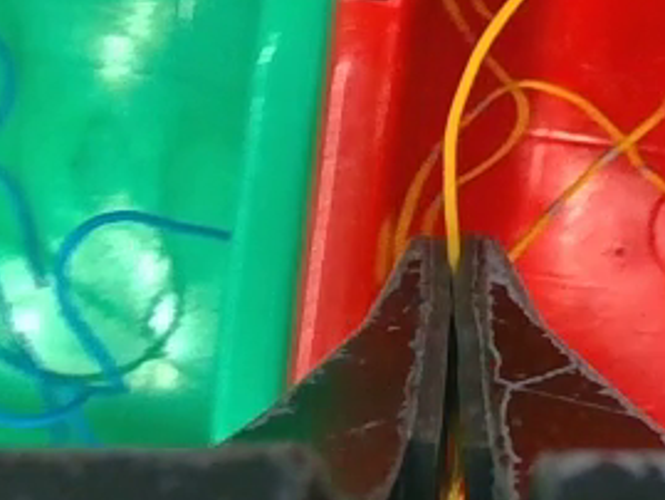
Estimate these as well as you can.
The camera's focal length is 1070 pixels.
> What's the camera depth reading for point [399, 11], in cm? Number only.
14.8
> Say how far point [616, 144] is from point [621, 186]. (Unit: cm) Number only.
0.9
> Point [297, 236] — depth, in cm? Number only.
16.0
> Measured from the camera, is point [70, 122] farther than point [295, 308]?
yes
> Is point [616, 144] less than 51 cm away from where the picture was taken?
yes
> Calculate the distance from point [70, 122] to point [295, 308]. (Unit: cm) Number only.
9.9
> From where this photo was taken, how far away is point [621, 186], in cm? Number only.
22.5
> How far from the camera would you say point [75, 337] is, in cm? Number only.
25.3
